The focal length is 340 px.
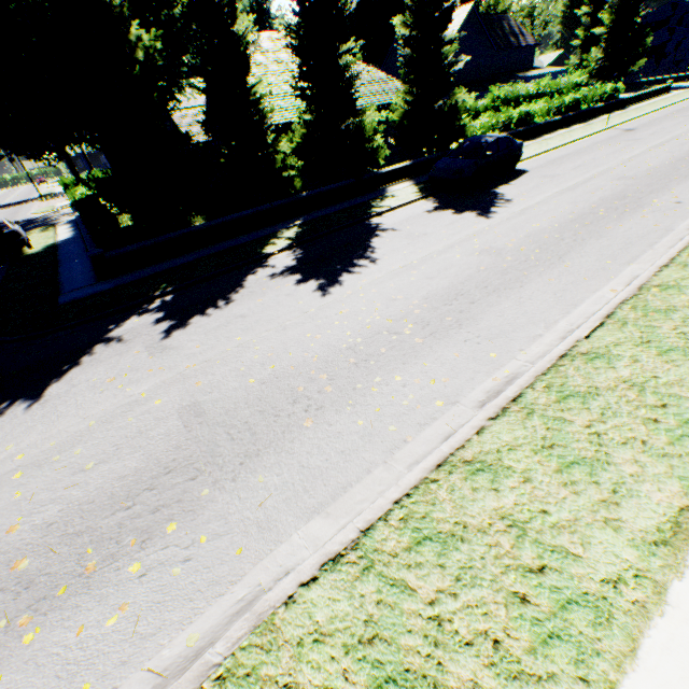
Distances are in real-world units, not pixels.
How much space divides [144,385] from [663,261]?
10278 mm

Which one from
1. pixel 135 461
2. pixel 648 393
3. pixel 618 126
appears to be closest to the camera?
pixel 648 393

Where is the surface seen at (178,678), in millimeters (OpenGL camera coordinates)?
(-1336, -2685, -2768)

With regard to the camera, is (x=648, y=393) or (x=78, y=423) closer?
(x=648, y=393)

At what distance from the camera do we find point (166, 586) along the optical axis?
11.0 ft

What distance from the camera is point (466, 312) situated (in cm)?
661

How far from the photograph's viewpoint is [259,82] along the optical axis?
1257 cm

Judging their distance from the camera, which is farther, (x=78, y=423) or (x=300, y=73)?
(x=300, y=73)

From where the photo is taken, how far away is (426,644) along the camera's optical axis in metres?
2.63

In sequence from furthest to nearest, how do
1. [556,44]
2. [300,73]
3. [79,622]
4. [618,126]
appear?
[556,44]
[618,126]
[300,73]
[79,622]

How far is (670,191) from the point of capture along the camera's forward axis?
414 inches

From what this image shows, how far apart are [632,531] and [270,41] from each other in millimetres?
25668

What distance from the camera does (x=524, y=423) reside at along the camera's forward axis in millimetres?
4164

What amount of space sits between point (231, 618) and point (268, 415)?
249cm

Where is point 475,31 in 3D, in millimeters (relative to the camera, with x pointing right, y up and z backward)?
(15781, 37731, -41562)

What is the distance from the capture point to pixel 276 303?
8.26 meters

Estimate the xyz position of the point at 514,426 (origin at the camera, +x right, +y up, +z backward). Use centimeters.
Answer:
(204, -99, -415)

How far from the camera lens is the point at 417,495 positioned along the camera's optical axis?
3.62 meters

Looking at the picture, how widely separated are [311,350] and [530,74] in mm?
56032

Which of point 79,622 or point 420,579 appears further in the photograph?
point 79,622

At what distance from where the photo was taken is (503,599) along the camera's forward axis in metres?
2.79

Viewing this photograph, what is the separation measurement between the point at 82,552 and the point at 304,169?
16832mm

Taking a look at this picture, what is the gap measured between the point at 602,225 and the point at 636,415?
7.30m
